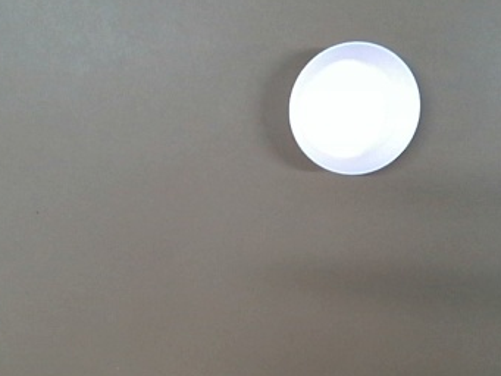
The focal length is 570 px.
measured depth of the white bowl (mm) = 562
the white bowl width estimate (mm) = 127
